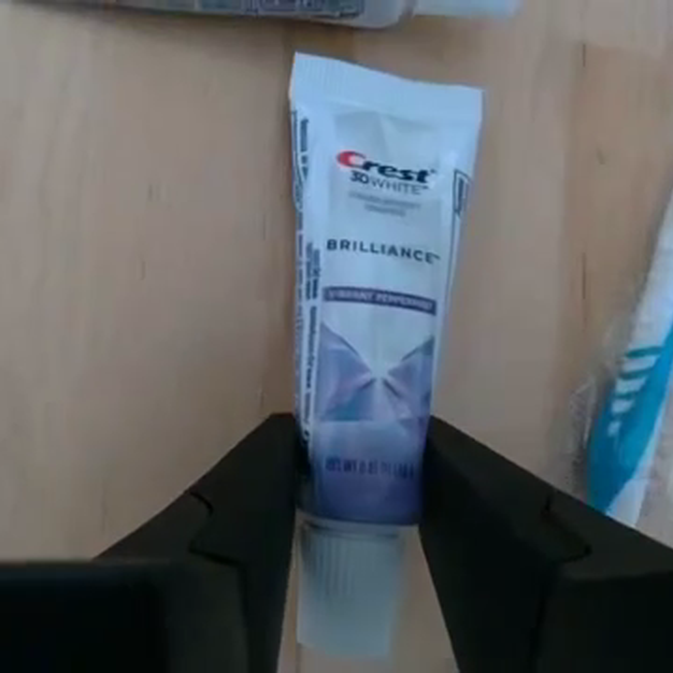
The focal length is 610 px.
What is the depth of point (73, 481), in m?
0.11
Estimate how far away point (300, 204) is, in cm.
10.3
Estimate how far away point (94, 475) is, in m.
0.11
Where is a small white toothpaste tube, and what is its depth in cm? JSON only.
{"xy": [384, 129], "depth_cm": 10.4}
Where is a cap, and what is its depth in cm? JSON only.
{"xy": [352, 559], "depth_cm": 9.6}
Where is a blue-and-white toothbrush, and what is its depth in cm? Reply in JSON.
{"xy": [625, 430], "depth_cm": 11.4}
